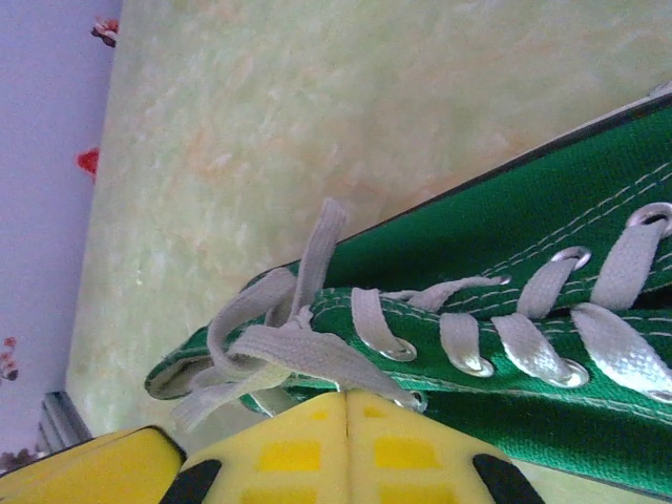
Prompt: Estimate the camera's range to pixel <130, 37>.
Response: 44.5 cm

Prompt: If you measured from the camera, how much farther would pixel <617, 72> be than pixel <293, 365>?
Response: 2.2 cm

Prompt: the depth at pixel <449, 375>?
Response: 9.1 cm

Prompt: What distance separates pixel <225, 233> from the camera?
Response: 26.1 cm

